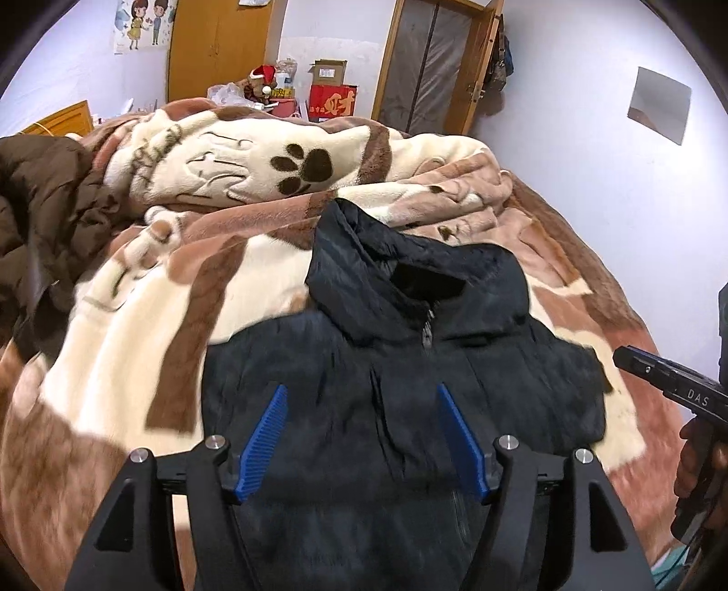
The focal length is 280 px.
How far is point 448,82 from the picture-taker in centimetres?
207.2

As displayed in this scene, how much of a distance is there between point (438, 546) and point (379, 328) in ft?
0.81

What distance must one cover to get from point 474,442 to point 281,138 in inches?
23.51

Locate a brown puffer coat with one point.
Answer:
[49, 204]

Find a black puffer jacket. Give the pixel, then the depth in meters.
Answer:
(401, 387), 0.268 meters

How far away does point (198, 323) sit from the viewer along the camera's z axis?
331 millimetres

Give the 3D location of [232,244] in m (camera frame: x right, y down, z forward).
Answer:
(-0.218, -0.116, 0.433)

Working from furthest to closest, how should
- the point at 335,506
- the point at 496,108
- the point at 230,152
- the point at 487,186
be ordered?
1. the point at 496,108
2. the point at 487,186
3. the point at 230,152
4. the point at 335,506

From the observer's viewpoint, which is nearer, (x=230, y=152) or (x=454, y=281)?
(x=454, y=281)

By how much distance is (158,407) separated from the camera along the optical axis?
0.25 meters

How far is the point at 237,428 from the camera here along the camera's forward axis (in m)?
0.08

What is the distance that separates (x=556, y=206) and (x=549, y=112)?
708 millimetres

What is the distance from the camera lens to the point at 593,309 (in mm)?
460

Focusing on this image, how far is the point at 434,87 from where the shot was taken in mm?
2122

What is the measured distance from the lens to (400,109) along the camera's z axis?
230.8 centimetres

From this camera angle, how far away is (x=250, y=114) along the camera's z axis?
1.713 ft

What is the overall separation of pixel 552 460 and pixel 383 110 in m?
3.05

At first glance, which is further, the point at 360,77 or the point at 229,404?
the point at 360,77

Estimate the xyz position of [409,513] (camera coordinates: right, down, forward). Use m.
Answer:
(0.045, 0.182, 0.204)
